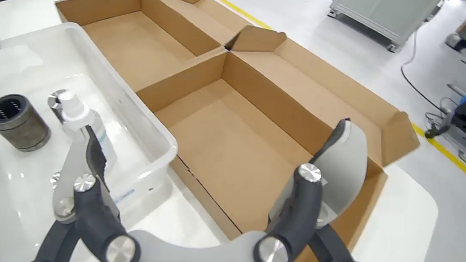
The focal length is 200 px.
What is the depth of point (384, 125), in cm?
42.2
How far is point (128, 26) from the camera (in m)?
0.507
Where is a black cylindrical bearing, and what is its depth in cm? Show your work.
Position in the image: (18, 123)
Endpoints: (4, 138), (33, 107)
Apparent size = √((33 − 4)² + (138 − 107)²) = 42 px
True size ≈ 5.2 cm
Distance = focal length × true size / apparent size = 200 × 5.2 / 42 = 24.8 cm
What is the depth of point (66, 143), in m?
0.304
